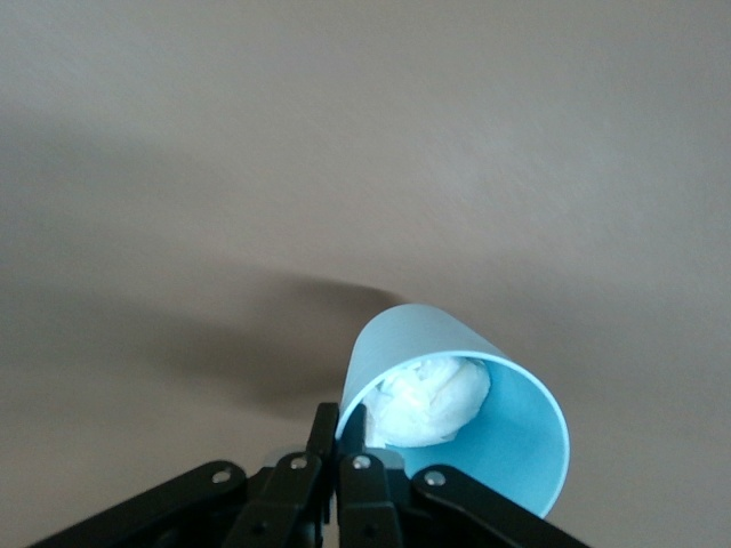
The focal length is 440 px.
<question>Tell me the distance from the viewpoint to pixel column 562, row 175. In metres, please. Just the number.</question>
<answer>0.229</answer>
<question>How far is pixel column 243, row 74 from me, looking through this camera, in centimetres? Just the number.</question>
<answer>19.5</answer>
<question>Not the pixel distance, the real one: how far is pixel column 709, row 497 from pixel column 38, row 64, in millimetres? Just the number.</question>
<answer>453</answer>
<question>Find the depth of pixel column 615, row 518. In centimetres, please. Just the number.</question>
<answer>29.0</answer>
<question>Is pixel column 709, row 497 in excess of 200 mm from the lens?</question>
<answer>Yep</answer>
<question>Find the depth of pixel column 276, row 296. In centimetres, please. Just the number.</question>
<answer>22.1</answer>
